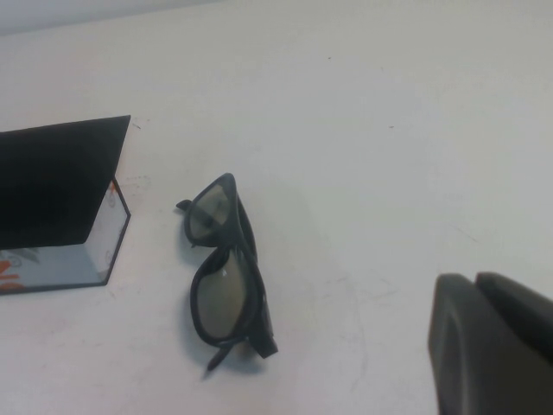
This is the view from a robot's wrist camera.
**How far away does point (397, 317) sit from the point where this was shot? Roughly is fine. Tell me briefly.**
Depth: 292 mm.

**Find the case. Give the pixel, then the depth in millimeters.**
(53, 181), 363 mm

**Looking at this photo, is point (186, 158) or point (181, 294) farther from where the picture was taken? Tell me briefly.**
I think point (186, 158).

